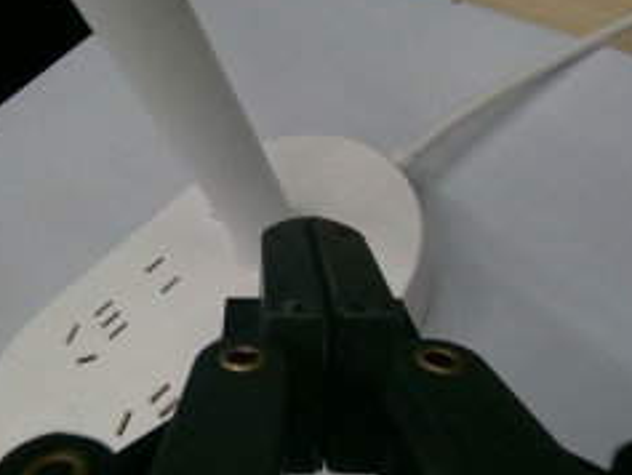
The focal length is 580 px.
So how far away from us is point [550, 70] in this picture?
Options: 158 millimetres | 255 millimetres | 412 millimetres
255 millimetres
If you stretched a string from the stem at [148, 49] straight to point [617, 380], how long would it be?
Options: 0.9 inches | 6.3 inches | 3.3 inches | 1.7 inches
6.3 inches
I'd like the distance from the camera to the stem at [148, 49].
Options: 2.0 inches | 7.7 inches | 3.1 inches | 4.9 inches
4.9 inches
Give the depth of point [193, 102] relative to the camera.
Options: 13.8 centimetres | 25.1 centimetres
13.8 centimetres
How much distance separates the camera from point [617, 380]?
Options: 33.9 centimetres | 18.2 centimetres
18.2 centimetres
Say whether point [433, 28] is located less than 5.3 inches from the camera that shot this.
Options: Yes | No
No
